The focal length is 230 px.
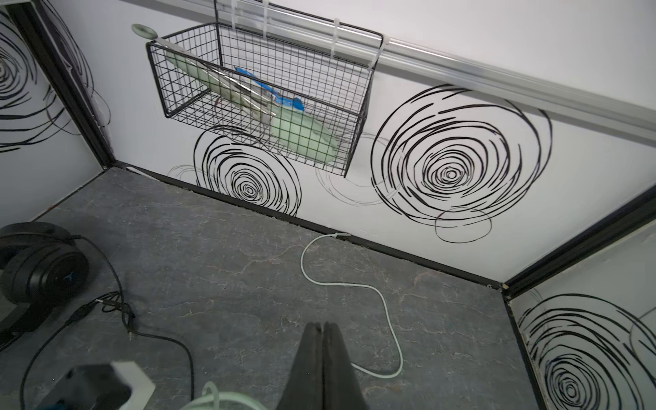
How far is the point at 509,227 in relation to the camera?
52.1 centimetres

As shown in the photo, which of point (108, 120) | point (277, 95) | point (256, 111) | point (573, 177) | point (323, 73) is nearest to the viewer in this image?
point (256, 111)

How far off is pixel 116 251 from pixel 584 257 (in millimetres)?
1000

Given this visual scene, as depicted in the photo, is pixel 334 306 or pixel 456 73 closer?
pixel 456 73

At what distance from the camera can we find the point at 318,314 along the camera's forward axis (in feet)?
1.574

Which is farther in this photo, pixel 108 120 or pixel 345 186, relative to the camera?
pixel 108 120

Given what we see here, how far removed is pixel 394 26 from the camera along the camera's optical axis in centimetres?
34.3

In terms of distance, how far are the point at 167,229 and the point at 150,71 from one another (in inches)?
13.14

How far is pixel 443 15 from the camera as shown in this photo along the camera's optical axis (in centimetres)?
32.2

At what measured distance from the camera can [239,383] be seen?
38.5 centimetres

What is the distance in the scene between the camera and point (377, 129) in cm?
45.9

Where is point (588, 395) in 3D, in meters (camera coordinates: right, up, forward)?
(0.497, -0.332, 0.424)

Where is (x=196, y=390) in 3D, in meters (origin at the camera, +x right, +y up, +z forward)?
(-0.200, -0.282, 0.370)

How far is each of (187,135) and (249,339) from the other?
484 mm

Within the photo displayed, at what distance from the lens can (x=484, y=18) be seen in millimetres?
314

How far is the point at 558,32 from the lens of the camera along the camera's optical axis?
305 mm

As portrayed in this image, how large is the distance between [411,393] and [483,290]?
1.077 feet

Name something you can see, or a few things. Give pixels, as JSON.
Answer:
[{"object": "white cord", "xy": [384, 304]}]
